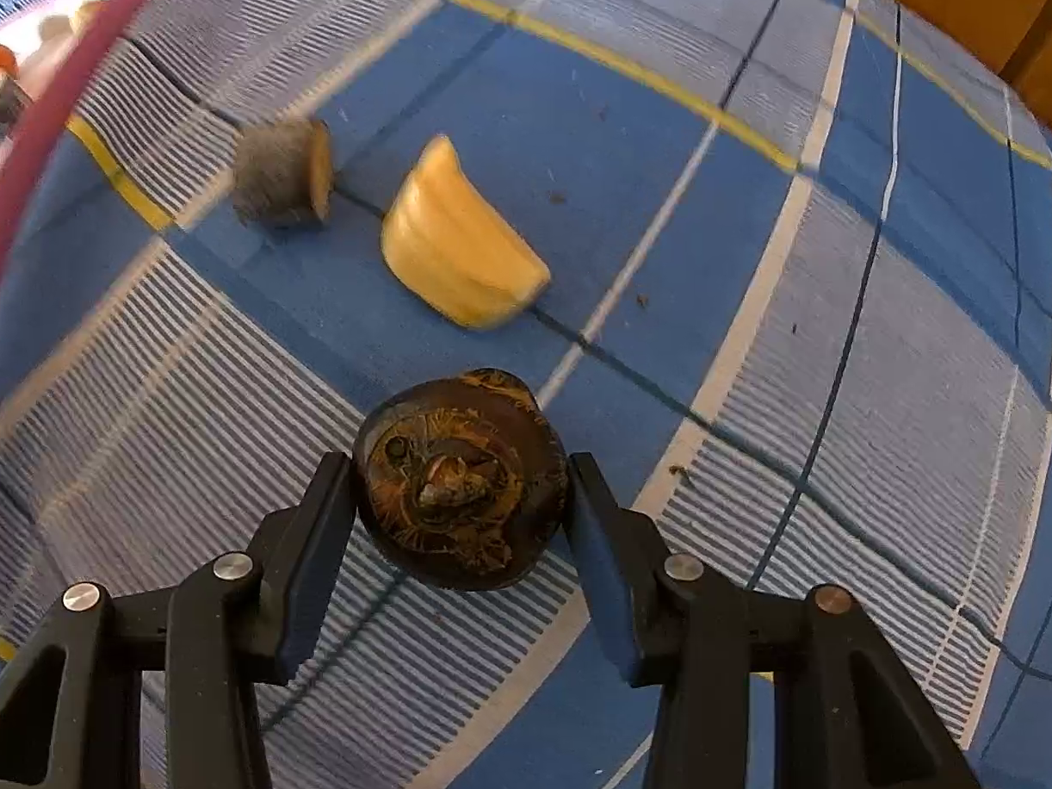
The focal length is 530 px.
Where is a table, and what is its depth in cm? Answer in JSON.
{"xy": [727, 205], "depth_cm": 15.9}
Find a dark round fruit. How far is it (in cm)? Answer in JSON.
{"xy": [460, 481], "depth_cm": 9.8}
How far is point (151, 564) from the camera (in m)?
0.122
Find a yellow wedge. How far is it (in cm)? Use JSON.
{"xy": [460, 239], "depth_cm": 13.1}
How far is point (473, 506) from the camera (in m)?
0.099
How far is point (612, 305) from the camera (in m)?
0.148
